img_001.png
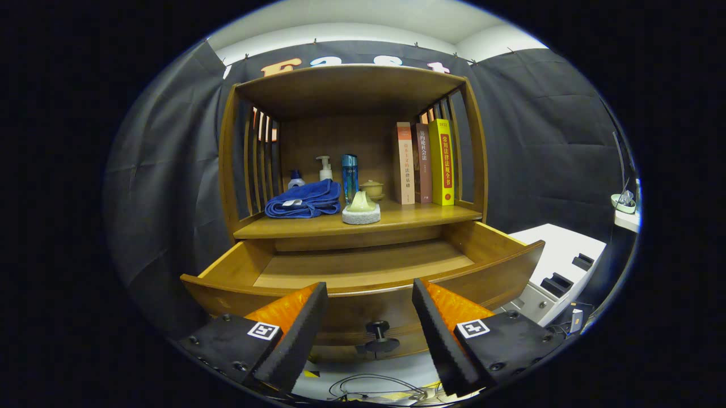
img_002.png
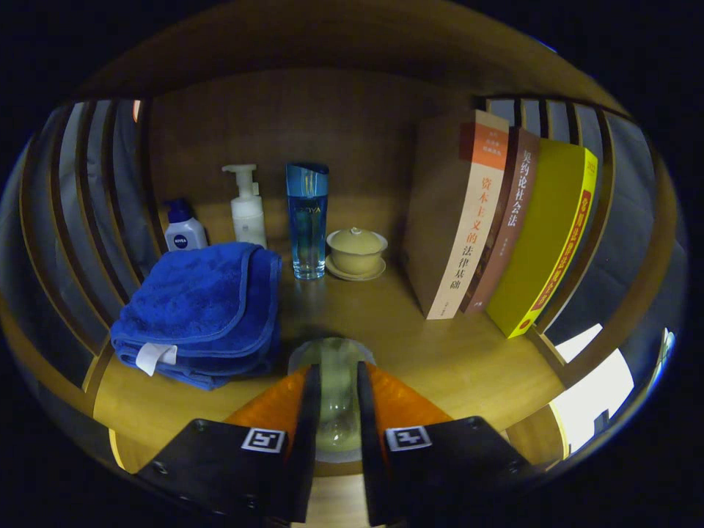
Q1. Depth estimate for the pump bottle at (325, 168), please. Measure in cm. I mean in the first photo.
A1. 61.9 cm.

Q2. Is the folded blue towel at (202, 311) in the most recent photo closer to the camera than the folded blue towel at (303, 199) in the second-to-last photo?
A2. Yes.

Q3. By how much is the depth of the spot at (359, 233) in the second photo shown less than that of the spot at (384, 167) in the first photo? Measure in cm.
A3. 34.1 cm.

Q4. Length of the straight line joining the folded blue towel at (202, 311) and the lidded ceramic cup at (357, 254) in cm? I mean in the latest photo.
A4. 19.8 cm.

